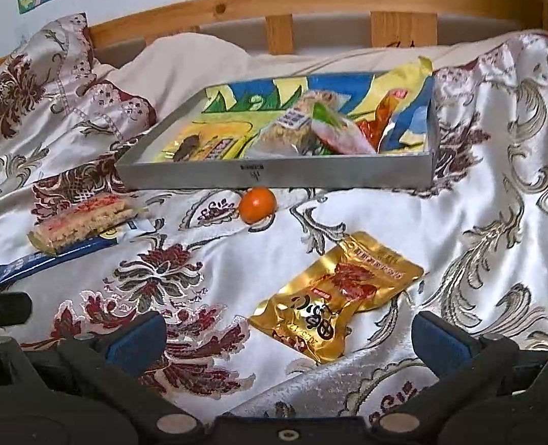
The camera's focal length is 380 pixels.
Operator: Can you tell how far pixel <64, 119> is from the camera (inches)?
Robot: I'd say 21.0 in.
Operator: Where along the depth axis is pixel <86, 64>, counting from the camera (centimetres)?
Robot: 65.9 cm, roughly.
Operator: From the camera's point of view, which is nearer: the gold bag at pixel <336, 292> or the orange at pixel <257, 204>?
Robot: The gold bag is closest.
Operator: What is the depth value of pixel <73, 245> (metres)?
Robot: The camera is 0.318 m from pixel <73, 245>.
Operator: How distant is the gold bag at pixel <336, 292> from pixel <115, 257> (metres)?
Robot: That's roughly 0.184 m.
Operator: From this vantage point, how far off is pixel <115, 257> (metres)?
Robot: Somewhere near 0.299 m.
